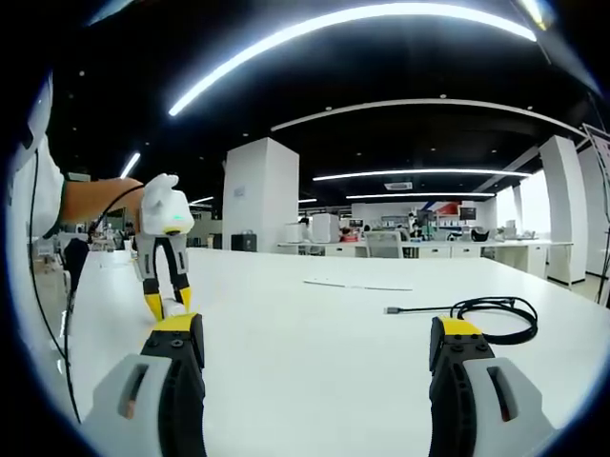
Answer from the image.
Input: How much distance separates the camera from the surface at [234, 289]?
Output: Roughly 47.0 cm.
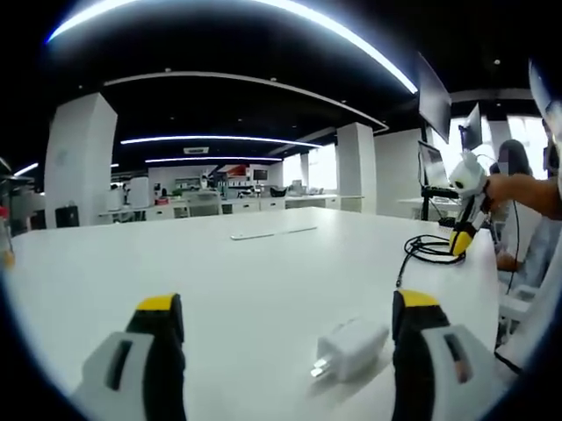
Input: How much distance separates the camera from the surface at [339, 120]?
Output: Roughly 439.6 cm.
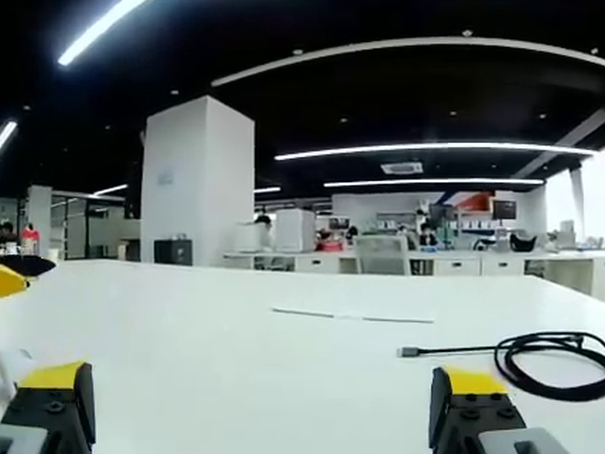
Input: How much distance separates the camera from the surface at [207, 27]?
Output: Roughly 215.5 cm.
